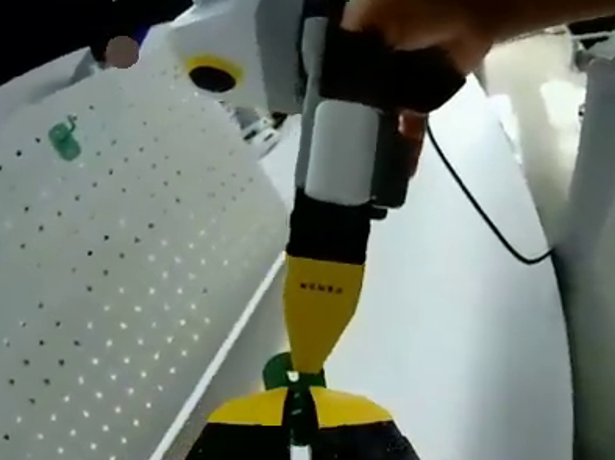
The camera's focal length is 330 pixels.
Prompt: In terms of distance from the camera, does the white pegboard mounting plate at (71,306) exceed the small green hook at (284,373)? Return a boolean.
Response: true

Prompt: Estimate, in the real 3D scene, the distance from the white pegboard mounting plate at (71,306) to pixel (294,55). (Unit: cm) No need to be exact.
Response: 29 cm

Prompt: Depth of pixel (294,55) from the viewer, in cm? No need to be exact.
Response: 12 cm

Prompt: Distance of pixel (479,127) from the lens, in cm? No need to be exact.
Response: 52 cm

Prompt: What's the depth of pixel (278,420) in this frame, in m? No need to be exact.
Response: 0.08 m

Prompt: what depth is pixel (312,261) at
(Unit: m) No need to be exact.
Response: 0.10 m

